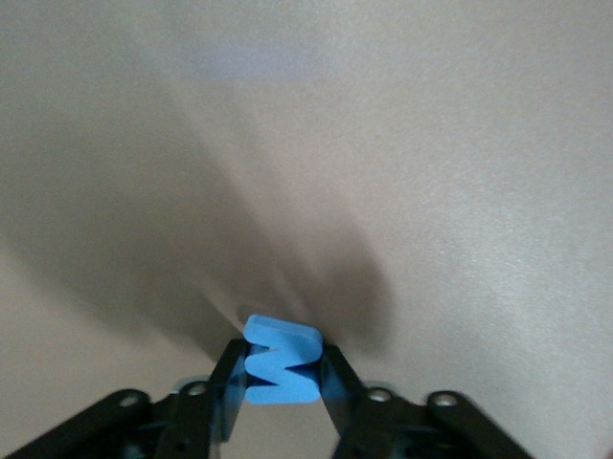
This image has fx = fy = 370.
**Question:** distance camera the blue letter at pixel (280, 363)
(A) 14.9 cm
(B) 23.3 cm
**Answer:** (A)

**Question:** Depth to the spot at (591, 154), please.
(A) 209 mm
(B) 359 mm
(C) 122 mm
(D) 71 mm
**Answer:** (C)

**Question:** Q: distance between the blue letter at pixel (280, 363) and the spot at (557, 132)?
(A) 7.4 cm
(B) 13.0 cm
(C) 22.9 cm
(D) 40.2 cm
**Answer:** (B)

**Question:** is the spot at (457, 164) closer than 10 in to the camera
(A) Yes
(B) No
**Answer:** (A)

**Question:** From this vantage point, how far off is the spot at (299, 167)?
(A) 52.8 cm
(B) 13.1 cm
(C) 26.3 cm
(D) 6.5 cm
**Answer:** (B)

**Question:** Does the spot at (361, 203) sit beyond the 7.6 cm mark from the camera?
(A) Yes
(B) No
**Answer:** (A)

